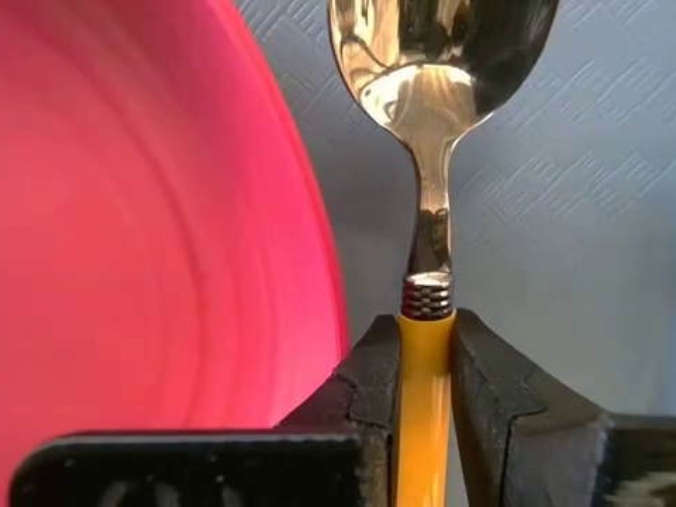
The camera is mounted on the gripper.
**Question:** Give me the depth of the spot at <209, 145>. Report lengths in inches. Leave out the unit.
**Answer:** 4.2

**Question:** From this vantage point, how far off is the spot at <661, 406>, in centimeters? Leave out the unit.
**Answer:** 12.3

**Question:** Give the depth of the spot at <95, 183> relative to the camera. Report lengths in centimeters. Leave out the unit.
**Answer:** 12.8

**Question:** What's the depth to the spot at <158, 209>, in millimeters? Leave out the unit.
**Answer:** 122

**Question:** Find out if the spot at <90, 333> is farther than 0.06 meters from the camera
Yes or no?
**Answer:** Yes.

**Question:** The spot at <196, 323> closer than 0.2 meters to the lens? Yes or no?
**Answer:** Yes.

